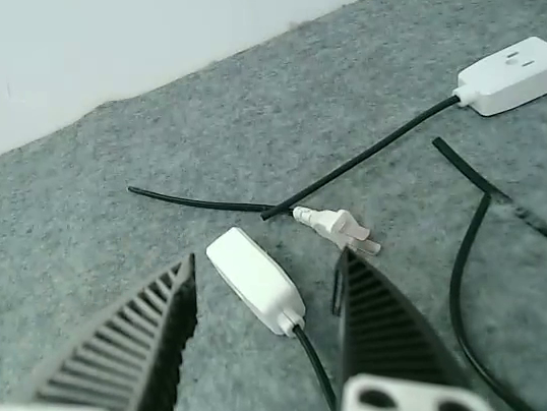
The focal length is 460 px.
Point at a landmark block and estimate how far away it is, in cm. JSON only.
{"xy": [517, 75], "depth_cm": 24.4}
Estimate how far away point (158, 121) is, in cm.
37.8
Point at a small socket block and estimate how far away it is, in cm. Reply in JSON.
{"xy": [254, 281], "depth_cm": 20.4}
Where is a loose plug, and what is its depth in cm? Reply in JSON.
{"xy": [336, 227], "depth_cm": 22.0}
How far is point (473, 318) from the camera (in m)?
0.189
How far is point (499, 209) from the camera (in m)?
0.218
